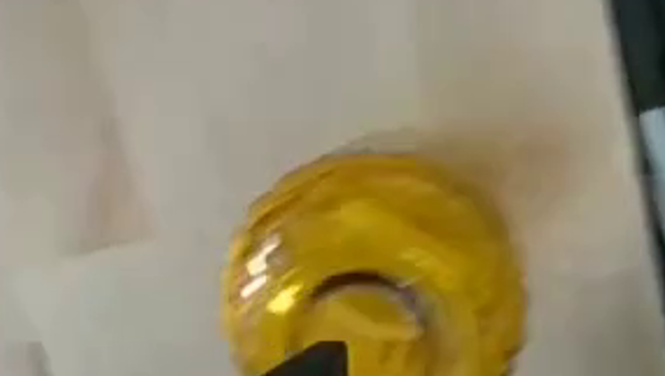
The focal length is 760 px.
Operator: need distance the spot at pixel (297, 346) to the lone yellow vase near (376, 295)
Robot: roughly 18mm
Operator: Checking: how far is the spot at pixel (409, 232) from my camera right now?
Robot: roughly 135mm
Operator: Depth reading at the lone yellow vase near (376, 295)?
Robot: roughly 133mm
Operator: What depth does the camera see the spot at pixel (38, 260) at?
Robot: roughly 236mm
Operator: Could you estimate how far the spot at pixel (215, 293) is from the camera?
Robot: roughly 228mm
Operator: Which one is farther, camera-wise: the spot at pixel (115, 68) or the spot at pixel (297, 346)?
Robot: the spot at pixel (115, 68)
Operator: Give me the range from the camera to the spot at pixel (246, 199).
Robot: roughly 223mm
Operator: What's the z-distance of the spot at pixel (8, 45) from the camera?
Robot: roughly 229mm
